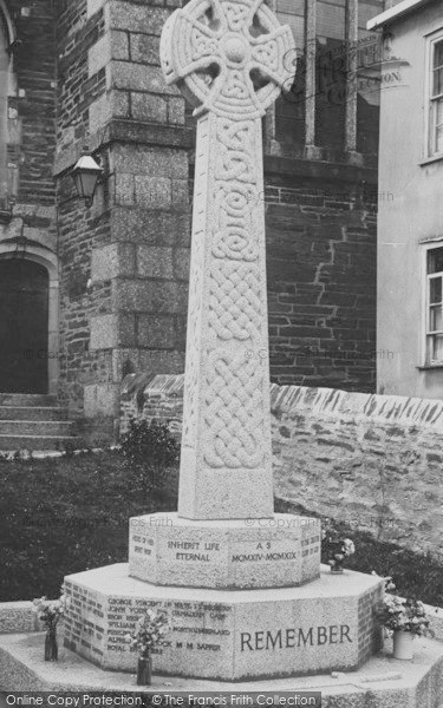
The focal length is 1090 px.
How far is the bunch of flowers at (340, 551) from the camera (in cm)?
672.7
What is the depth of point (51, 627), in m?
6.02
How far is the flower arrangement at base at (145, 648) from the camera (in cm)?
543.0
